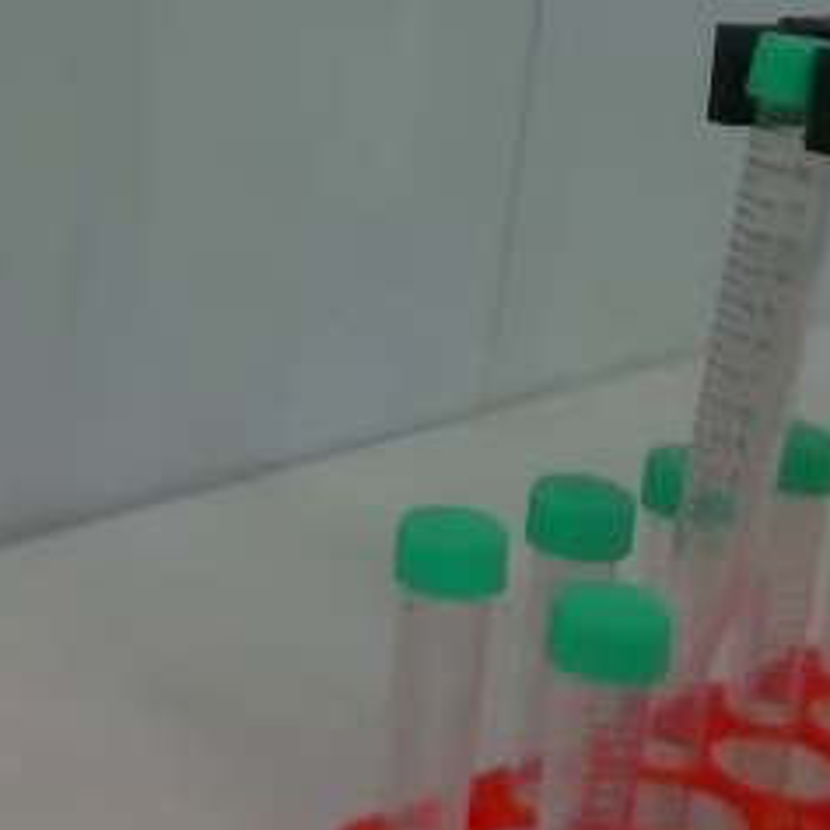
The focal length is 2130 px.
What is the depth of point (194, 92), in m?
0.66
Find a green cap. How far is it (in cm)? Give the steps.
Position in the image: (607, 628)
Opposite edges: (548, 633), (670, 633)
Apparent size = 670 - 548 = 122 px
Physical size ≈ 2.0 cm
Depth = focal length * physical size / apparent size = 2130 * 2.0 / 122 = 34.9 cm
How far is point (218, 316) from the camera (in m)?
0.69
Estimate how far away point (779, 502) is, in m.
0.46
